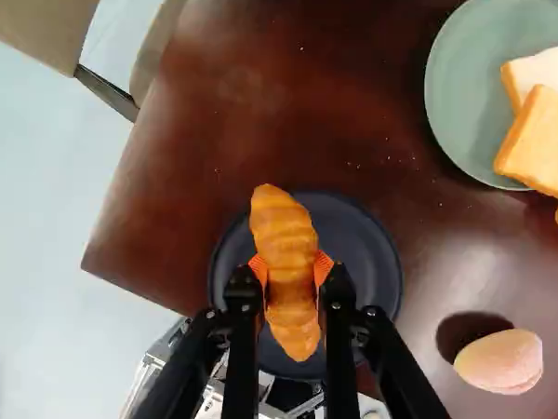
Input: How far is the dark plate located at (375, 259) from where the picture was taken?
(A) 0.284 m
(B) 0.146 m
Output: (A) 0.284 m
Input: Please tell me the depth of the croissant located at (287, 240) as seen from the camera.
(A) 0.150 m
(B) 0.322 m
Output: (A) 0.150 m
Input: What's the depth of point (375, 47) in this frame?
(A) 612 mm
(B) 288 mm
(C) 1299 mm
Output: (B) 288 mm
